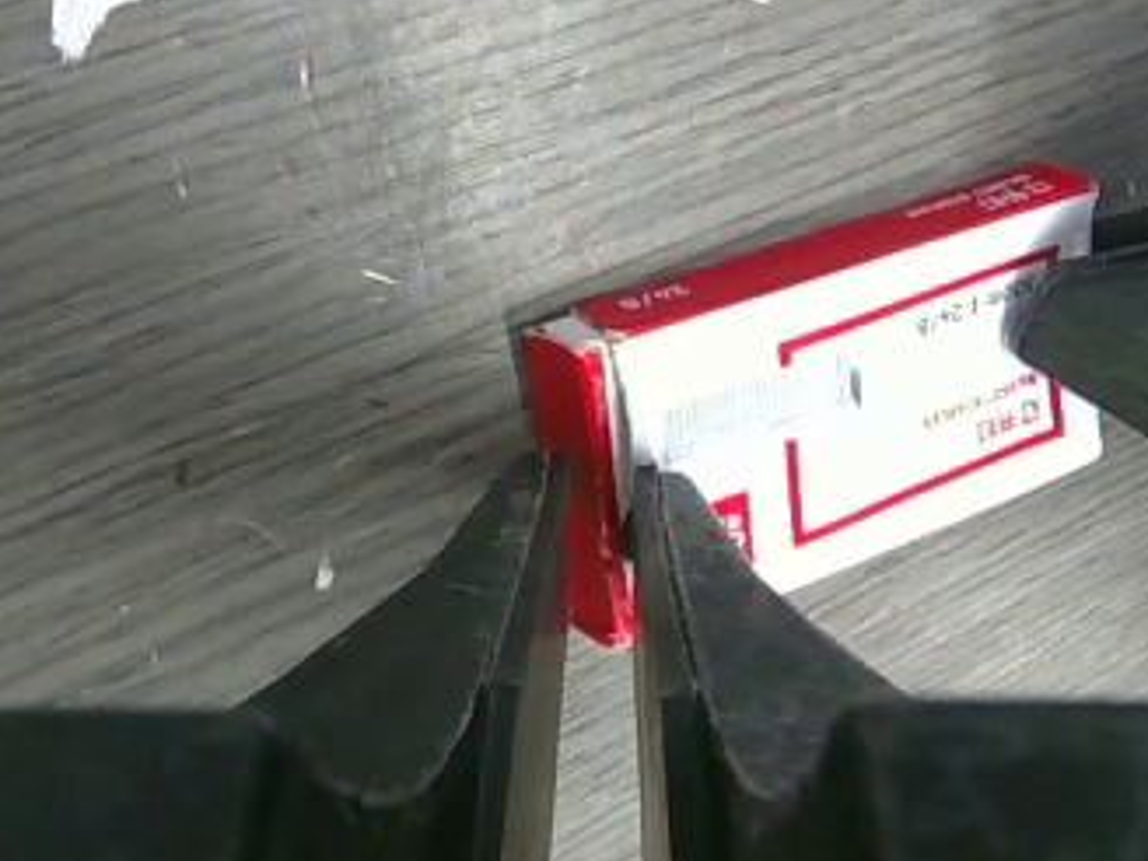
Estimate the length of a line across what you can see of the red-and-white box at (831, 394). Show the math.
True size ≈ 3.9 cm
Edges: (785, 243), (880, 551)
Size in pixels = sqrt((880 - 785)^2 + (551 - 243)^2) = 322 px
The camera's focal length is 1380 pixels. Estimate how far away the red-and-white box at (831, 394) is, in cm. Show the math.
Depth = focal length * true size / size in pixels = 1380 * 3.9 / 322 = 16.7 cm
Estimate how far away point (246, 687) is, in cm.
14.6
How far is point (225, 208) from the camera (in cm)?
13.0
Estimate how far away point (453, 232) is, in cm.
14.1
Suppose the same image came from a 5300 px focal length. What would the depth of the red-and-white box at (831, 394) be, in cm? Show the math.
Depth = focal length * true size / size in pixels = 5300 * 3.9 / 322 = 64.2 cm
